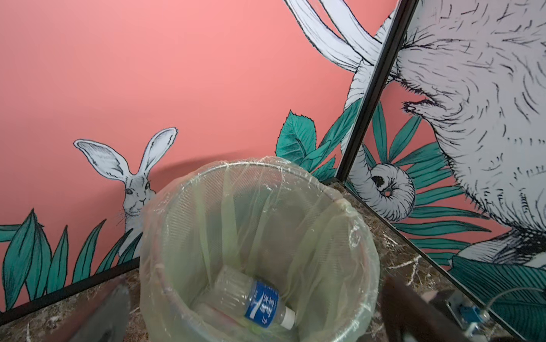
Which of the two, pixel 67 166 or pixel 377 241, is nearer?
pixel 67 166

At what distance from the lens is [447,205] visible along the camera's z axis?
72.0 cm

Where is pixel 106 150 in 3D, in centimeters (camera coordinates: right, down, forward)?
(-28.8, -3.3, 42.1)

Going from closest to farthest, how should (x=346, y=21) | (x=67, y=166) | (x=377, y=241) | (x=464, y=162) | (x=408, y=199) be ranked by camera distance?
1. (x=67, y=166)
2. (x=346, y=21)
3. (x=464, y=162)
4. (x=377, y=241)
5. (x=408, y=199)

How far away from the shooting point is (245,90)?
1.740 feet

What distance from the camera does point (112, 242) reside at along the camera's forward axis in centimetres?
52.9

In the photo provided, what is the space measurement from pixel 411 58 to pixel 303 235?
54.4 centimetres

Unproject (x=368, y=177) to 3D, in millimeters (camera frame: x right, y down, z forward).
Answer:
(314, 16, 894)

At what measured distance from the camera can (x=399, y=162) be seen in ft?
2.598

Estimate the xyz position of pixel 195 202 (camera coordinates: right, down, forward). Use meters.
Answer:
(-0.119, 0.044, 0.389)

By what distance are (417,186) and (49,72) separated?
85.7 cm

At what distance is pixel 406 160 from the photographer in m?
0.774

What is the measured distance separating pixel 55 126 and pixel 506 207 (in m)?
0.891

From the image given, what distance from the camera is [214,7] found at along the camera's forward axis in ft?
1.324

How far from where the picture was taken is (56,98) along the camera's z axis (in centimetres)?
33.8

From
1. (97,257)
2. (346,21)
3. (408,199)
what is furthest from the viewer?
(408,199)

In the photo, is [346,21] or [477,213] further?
[477,213]

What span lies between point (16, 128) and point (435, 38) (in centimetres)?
84.7

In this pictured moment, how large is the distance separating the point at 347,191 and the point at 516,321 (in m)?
0.455

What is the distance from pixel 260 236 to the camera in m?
0.507

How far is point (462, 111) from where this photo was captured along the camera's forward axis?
634 millimetres

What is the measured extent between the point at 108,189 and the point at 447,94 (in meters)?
0.781

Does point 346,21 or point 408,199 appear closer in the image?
point 346,21
